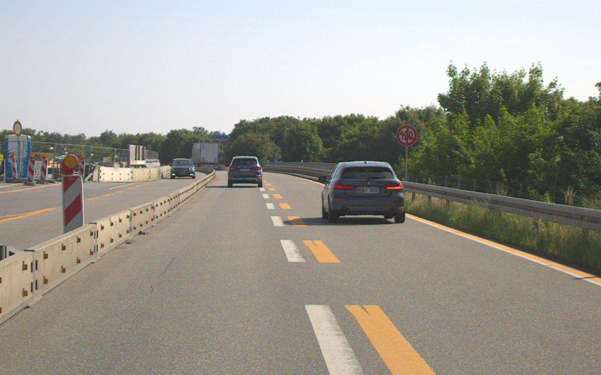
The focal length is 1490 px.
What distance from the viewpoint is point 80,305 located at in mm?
14938

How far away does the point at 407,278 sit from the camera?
61.5ft

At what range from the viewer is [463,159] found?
64.3 meters

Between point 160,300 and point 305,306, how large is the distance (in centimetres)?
158

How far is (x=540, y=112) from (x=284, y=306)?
54.8 metres

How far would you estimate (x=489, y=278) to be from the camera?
1879 cm

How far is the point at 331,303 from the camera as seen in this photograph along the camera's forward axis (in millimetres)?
15414

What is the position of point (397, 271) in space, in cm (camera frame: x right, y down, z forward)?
(128, 111, 1972)

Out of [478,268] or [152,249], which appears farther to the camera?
[152,249]

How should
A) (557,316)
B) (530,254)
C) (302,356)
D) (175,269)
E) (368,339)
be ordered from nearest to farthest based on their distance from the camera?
1. (302,356)
2. (368,339)
3. (557,316)
4. (175,269)
5. (530,254)

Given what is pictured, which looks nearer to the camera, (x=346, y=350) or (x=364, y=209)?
(x=346, y=350)

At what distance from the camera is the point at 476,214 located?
32773mm

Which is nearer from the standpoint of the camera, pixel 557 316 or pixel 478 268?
pixel 557 316

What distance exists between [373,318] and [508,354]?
2.58 metres

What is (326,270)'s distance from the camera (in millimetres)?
19729

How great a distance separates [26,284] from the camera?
13779mm

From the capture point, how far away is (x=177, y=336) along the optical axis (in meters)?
12.5

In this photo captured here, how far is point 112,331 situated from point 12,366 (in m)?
2.08

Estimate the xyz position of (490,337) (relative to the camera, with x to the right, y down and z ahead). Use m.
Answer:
(1.63, 1.28, 12.84)

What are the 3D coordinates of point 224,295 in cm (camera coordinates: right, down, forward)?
(-83, 117, 1626)

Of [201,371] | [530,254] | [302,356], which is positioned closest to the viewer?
[201,371]

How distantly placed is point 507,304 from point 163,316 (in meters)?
3.75

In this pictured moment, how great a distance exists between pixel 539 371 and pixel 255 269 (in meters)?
9.23
